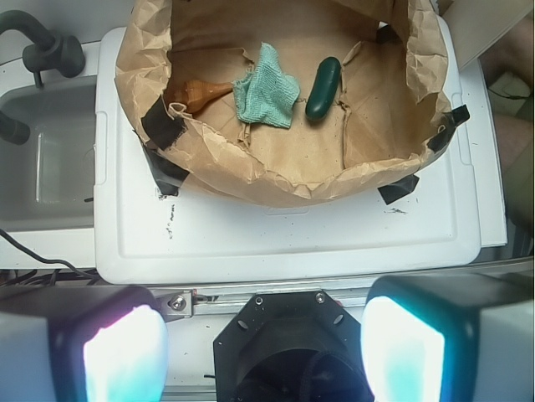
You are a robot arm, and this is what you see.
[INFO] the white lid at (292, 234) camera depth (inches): 11
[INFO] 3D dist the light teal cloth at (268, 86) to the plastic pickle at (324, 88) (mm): 57
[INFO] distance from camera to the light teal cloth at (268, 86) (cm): 27
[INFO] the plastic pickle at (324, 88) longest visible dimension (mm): 72
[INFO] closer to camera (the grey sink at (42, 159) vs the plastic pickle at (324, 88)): plastic pickle
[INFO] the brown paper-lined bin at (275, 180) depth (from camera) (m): 0.16
